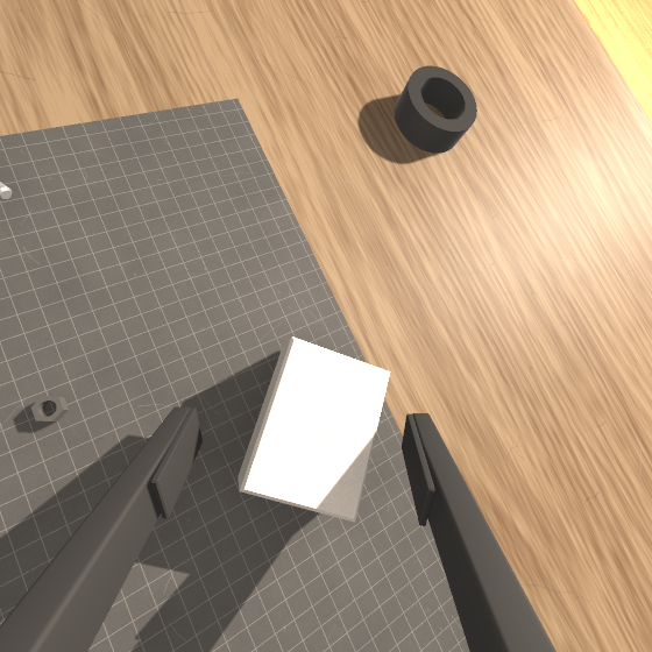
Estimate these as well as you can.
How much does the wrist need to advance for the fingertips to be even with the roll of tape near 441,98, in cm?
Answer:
17.2 cm
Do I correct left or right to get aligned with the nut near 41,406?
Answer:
left
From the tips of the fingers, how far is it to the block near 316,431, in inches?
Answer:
0.4 in
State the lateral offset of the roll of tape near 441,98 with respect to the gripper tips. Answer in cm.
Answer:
8.7 cm right
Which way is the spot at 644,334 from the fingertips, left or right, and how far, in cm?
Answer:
23.5 cm right
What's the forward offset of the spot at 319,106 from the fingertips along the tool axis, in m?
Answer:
0.145 m
